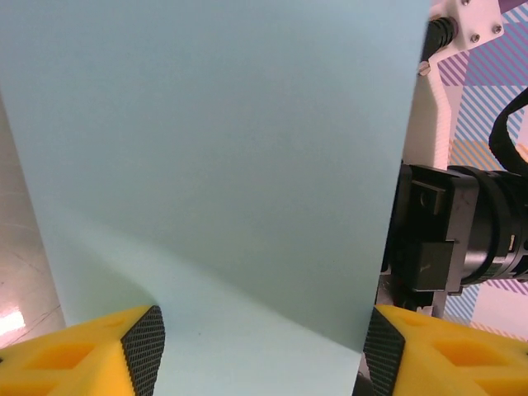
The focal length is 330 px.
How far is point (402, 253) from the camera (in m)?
0.121
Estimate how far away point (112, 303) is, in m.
0.092
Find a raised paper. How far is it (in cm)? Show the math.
Location: (223, 165)
Endpoints: (30, 198), (393, 198)
Apparent span = 393 - 30 = 363 px
True span: about 9.0 cm
Depth = focal length * true span / apparent span = 330 * 9.0 / 363 = 8.2 cm
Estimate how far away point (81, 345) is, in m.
0.068
